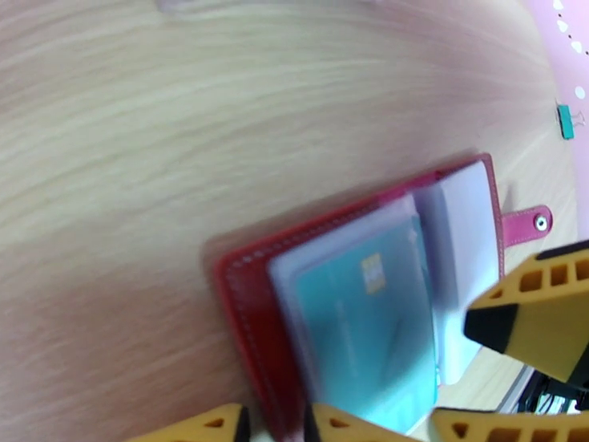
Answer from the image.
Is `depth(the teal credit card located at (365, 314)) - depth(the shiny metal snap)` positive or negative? Negative.
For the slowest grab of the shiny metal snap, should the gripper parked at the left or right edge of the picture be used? Left.
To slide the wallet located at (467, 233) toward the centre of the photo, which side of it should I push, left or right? Right.
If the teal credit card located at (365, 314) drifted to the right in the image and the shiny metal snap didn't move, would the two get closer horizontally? Yes.
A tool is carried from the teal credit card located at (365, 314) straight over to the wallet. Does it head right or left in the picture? Right.
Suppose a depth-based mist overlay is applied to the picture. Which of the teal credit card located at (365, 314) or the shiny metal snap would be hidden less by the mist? The teal credit card.
